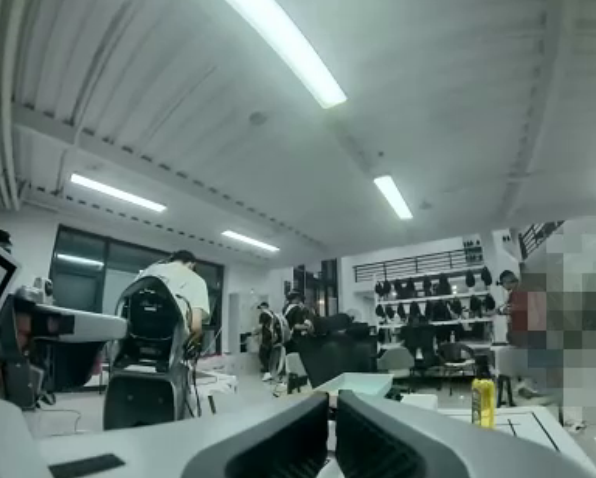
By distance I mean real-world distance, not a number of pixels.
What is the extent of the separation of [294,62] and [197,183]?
2.366 metres

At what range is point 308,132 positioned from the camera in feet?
7.798

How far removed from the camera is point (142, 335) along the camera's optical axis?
1029 millimetres

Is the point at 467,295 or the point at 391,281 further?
the point at 391,281

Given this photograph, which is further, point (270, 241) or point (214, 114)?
point (270, 241)

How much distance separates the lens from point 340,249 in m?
4.420

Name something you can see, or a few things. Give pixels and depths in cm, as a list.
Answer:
- yellow bottle [480,401]: 37.2 cm

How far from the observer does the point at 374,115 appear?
2.077 metres

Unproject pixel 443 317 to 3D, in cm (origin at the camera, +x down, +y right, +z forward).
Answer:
(117.3, 223.2, 305.6)

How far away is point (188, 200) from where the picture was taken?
3.453 meters

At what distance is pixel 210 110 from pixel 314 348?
7.405ft

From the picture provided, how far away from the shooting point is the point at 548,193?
2325 mm

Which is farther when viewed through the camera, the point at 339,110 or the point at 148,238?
the point at 148,238

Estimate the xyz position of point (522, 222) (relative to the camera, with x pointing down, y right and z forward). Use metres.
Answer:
(-0.426, 3.623, 2.860)

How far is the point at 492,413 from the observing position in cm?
34.3

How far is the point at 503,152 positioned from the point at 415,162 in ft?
3.535

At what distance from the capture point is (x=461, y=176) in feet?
8.574

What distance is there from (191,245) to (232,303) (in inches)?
56.37
